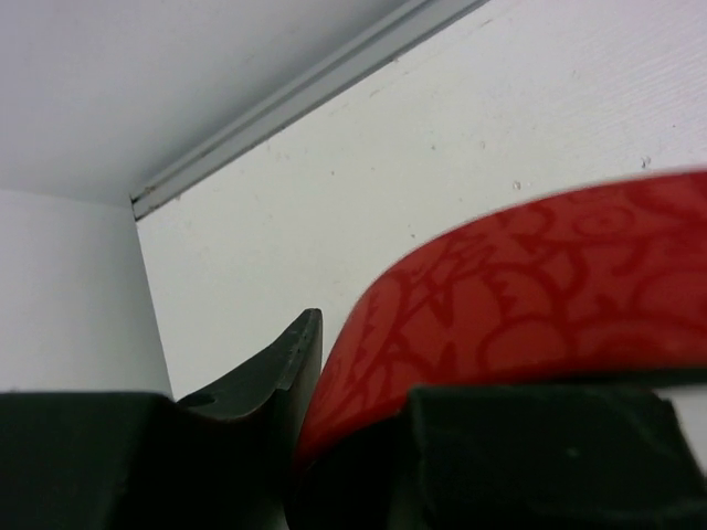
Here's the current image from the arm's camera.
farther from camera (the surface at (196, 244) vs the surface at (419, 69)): the surface at (196, 244)
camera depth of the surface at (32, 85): 42.5 cm
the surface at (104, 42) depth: 39.9 cm
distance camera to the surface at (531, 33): 34.9 cm
